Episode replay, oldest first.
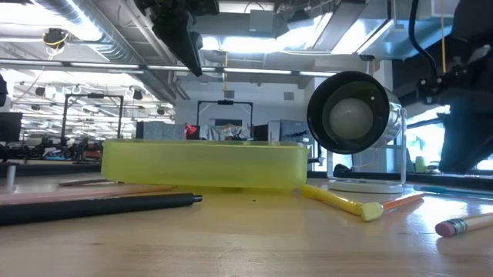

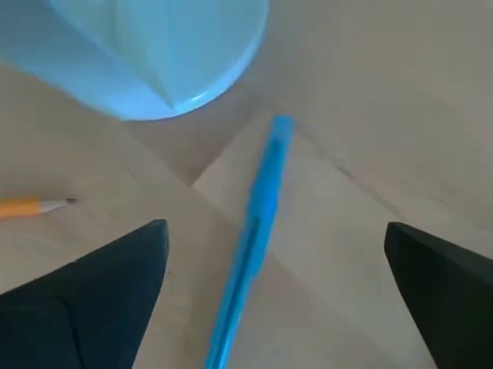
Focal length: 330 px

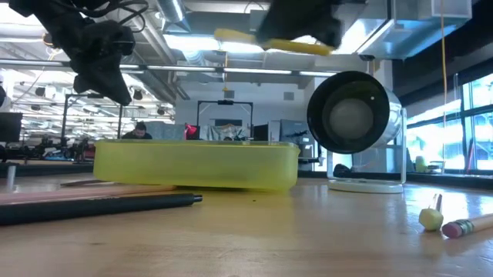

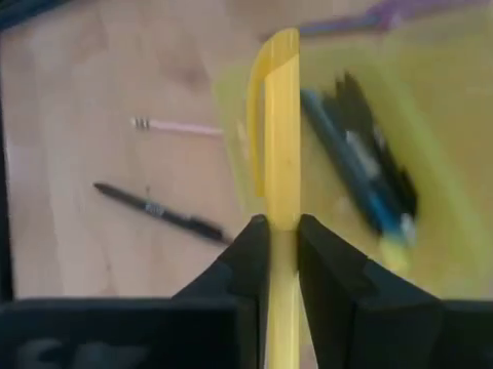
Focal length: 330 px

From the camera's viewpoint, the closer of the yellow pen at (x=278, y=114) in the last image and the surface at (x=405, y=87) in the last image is the yellow pen at (x=278, y=114) in the last image.
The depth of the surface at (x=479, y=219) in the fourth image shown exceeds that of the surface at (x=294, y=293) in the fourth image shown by 0.14 m.
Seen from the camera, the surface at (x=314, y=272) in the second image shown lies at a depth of 0.14 m.
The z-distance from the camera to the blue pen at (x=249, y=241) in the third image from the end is 0.14 m.
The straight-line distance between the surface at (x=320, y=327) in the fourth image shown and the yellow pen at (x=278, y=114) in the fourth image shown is 0.06 m.
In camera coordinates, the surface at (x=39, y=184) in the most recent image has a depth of 0.33 m.
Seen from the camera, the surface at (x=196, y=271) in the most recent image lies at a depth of 0.27 m.
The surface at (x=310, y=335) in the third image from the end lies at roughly 0.14 m from the camera.
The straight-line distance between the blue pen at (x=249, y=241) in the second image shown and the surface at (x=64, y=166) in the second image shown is 0.09 m.
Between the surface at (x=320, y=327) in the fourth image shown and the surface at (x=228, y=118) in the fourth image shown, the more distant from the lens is the surface at (x=228, y=118) in the fourth image shown.
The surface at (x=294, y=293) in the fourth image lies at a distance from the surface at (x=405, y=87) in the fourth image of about 0.26 m.
